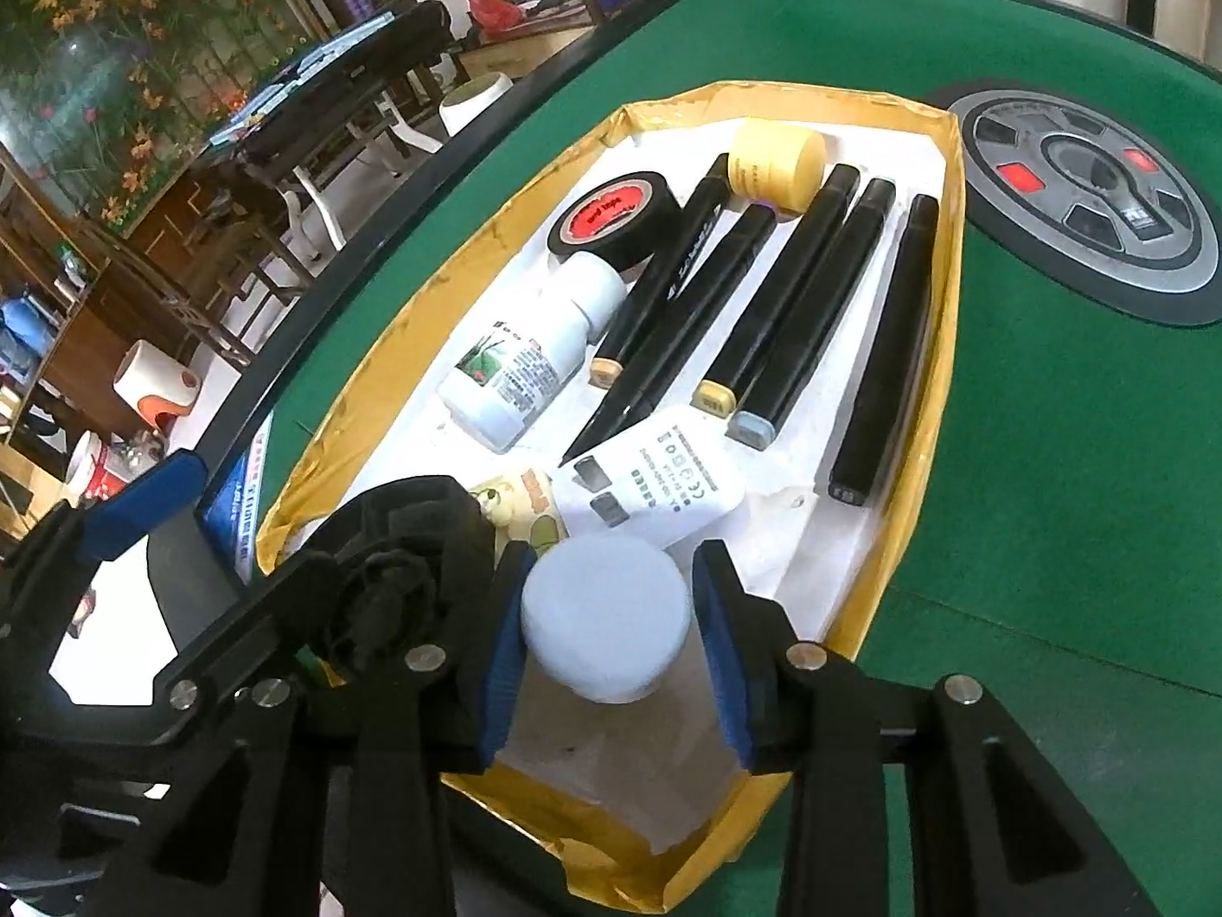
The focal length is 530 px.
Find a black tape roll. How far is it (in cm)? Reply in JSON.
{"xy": [621, 220], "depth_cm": 21.3}
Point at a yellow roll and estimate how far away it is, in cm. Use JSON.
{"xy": [775, 157], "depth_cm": 19.9}
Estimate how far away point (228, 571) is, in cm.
20.7
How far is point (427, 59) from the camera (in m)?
1.405
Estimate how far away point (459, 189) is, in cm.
33.5
